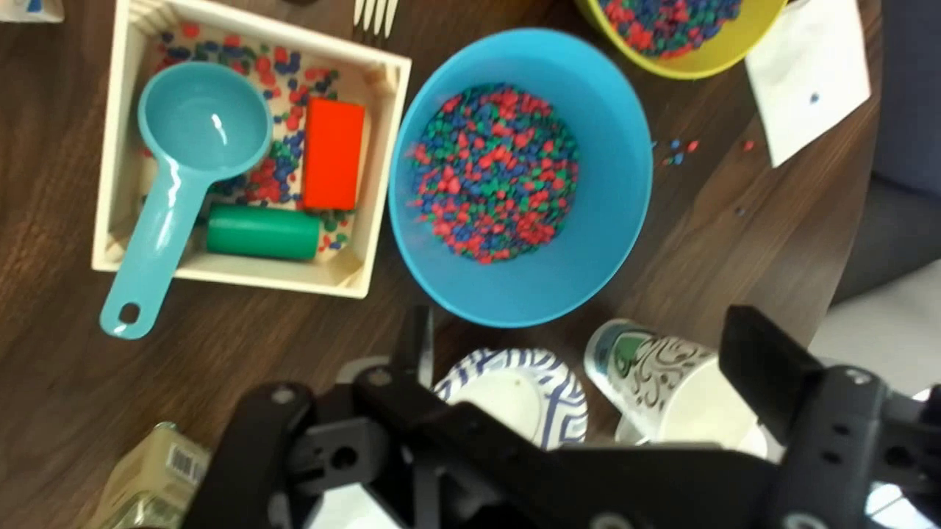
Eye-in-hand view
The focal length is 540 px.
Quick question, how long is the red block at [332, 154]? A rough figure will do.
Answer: About 6 cm.
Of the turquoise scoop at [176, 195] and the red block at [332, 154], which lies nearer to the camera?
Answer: The turquoise scoop.
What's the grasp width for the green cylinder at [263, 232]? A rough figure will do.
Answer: About 3 cm.
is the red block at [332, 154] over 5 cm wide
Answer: No.
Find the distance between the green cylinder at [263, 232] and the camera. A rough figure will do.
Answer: About 31 cm.
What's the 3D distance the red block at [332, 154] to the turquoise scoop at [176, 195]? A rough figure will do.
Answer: About 8 cm.
